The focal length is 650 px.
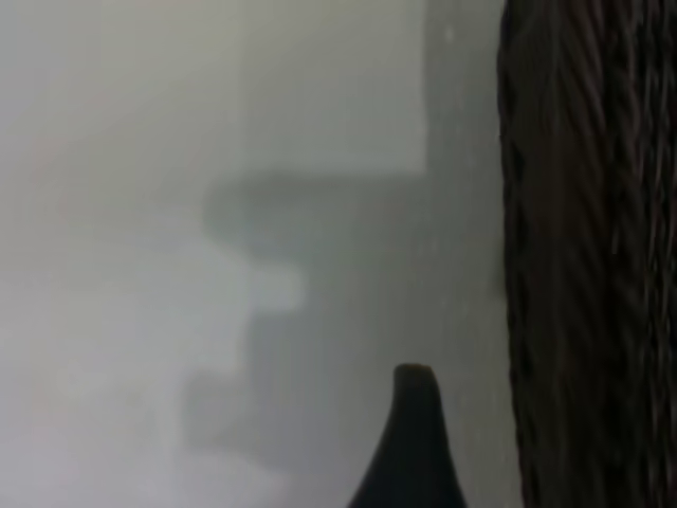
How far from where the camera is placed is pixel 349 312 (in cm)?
24.9

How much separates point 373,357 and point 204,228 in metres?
0.08

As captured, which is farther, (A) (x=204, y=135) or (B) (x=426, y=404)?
(A) (x=204, y=135)

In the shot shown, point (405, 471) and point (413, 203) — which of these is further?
point (413, 203)

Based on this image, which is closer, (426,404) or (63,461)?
(426,404)

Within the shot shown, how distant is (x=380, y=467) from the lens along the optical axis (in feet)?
0.29

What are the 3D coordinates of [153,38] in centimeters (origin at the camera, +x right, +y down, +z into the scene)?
(-7.3, -8.5, 25.0)

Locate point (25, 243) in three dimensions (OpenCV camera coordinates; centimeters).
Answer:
(-12.0, -0.7, 24.6)

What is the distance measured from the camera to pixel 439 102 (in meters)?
0.25

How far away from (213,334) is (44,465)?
0.256 ft

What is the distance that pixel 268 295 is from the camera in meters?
0.25

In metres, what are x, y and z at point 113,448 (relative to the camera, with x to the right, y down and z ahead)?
(-0.087, 0.070, 0.245)

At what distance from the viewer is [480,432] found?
0.25 metres

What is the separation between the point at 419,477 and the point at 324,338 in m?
0.16

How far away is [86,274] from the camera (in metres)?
0.25

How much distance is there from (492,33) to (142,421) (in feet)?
0.65

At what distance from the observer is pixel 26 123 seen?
0.25 m

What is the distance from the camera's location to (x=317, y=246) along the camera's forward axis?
0.25 meters

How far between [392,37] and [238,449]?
168 mm

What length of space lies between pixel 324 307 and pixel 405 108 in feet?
0.27

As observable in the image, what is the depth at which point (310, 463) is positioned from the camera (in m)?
0.25
